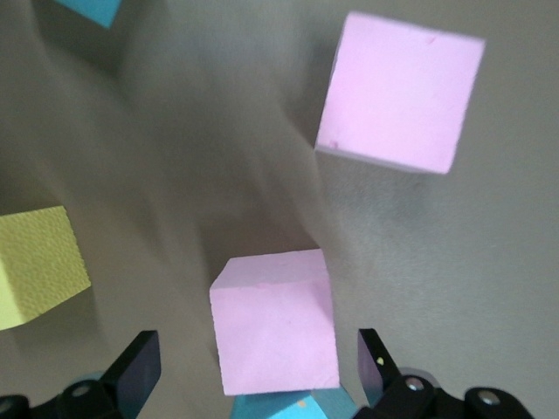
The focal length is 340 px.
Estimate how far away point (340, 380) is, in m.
0.235
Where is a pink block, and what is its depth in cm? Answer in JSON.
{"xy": [274, 321], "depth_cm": 16.7}
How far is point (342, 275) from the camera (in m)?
0.224
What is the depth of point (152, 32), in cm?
20.9
